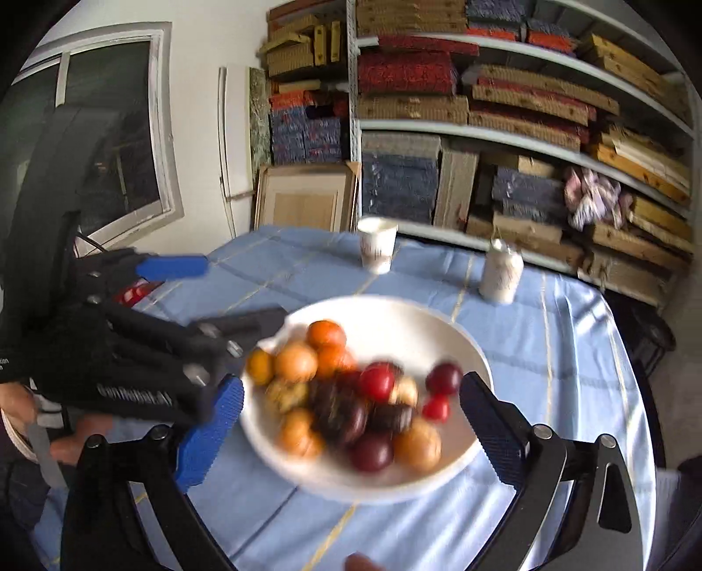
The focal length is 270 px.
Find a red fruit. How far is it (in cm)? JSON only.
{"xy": [444, 379], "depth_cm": 23.7}
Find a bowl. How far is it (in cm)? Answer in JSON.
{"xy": [403, 332], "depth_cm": 33.7}
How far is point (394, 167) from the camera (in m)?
1.203
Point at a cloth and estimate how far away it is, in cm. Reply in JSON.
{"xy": [554, 348], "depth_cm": 31.0}
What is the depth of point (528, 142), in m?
0.825
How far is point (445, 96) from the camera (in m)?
0.875
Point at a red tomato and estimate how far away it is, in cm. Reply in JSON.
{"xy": [376, 381], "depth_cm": 21.2}
